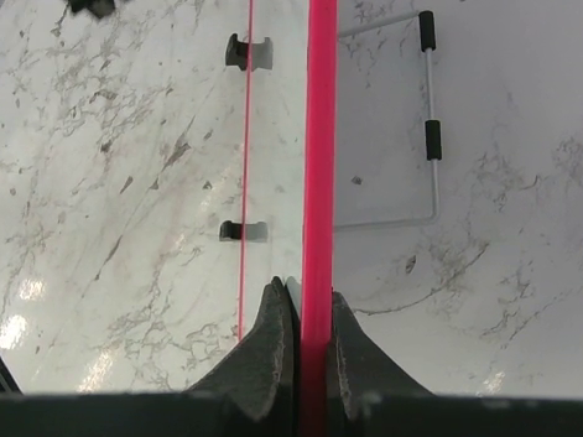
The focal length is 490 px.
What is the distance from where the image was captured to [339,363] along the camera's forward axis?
8.8 cm

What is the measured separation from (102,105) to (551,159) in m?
0.42

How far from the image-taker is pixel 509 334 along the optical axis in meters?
0.29

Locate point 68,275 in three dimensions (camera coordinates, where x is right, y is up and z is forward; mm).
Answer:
(-224, -58, 498)

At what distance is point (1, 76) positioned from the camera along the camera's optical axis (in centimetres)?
60.3

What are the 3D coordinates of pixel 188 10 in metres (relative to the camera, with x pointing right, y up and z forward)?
(-0.096, 0.196, 0.467)

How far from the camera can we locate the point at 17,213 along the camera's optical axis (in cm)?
55.2

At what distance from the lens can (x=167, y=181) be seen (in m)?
0.45

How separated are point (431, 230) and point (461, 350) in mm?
82

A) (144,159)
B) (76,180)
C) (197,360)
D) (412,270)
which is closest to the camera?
(412,270)

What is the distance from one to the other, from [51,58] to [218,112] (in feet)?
0.83

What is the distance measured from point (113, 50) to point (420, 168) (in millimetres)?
352

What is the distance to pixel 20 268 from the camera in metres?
0.54

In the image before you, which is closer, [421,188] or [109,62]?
[421,188]

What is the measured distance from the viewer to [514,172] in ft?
1.01

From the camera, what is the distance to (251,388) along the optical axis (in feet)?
0.25

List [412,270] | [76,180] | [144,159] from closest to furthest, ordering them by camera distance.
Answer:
[412,270], [144,159], [76,180]

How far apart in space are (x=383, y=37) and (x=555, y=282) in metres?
0.21

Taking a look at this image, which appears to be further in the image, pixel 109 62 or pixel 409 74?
pixel 109 62

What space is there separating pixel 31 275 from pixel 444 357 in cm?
43.6

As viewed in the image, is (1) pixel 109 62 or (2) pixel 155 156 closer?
(2) pixel 155 156

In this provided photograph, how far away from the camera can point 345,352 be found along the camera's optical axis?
9.4 cm

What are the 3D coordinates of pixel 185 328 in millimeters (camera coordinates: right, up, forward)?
(-91, -95, 418)
